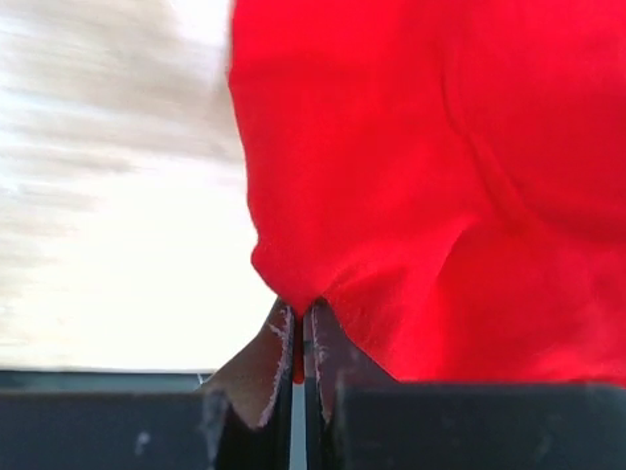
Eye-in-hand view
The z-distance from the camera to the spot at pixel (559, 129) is 11.0 in.
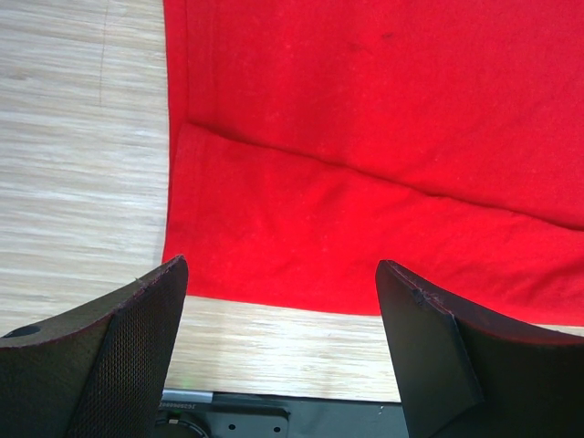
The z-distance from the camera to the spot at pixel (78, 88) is 9.3 in.
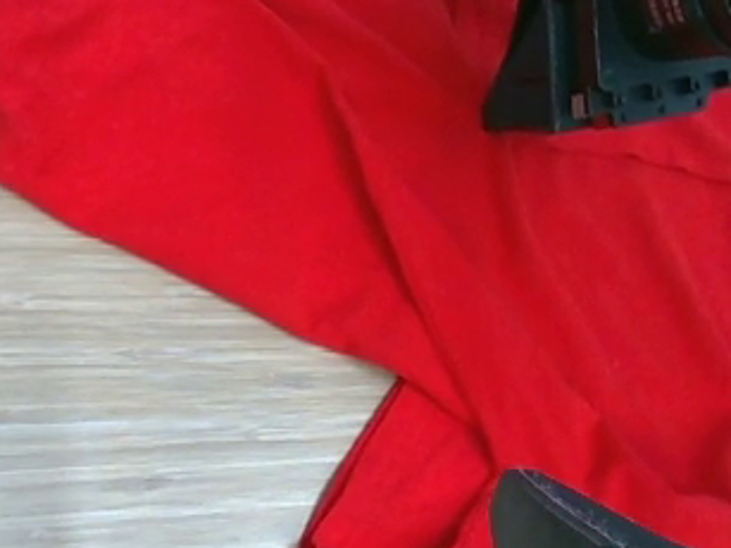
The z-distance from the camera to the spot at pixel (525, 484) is 5.6 in.
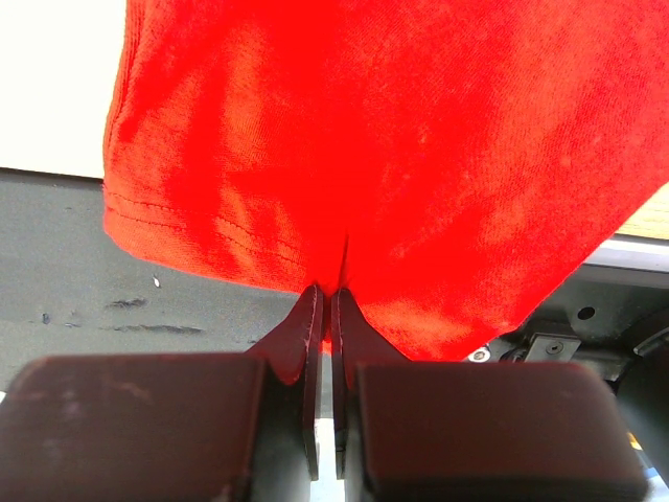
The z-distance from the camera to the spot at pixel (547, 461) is 1.2 in.
